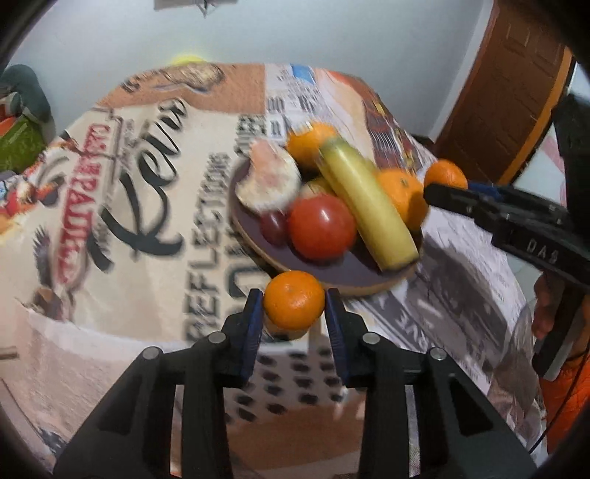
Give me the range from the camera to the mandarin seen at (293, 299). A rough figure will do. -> 109mm
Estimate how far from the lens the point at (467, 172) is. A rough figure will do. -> 1535mm
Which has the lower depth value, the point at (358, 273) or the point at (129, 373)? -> the point at (129, 373)
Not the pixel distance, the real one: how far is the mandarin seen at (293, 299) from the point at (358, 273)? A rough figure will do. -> 77mm
